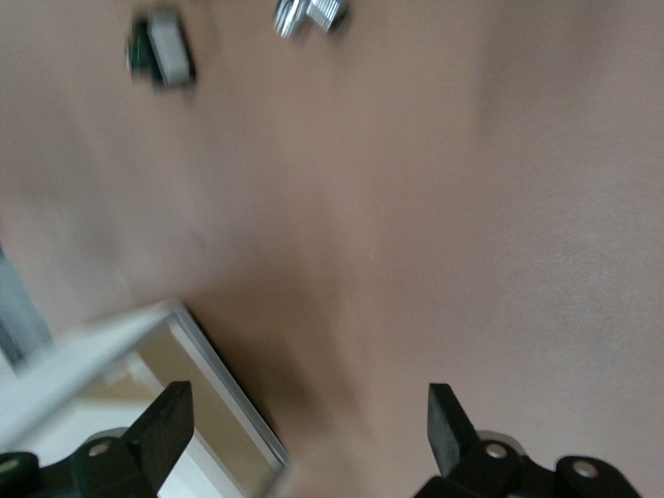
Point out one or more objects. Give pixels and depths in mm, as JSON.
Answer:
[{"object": "drawer", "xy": [213, 389], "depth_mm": 499}]

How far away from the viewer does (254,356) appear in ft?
1.560

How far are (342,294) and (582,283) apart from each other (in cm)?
18.3

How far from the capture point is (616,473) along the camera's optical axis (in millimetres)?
95

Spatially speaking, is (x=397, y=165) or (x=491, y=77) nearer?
(x=491, y=77)

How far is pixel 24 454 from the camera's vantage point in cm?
10.5

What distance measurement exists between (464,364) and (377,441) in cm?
16.9

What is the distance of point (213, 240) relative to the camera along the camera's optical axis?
410 mm

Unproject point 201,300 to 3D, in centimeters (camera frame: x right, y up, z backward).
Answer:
(-15.7, -5.5, -47.3)

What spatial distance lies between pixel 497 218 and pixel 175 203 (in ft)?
1.017

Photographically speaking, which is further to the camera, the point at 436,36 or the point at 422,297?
the point at 422,297

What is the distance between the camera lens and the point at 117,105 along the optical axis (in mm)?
384

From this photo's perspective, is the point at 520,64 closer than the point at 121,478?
No

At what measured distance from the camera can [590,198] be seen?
0.228m

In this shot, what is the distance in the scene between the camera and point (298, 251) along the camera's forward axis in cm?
35.9

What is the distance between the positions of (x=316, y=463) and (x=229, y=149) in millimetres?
414

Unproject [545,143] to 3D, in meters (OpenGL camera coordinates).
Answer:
(0.119, 0.062, -0.226)

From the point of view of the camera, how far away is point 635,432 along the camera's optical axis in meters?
0.283
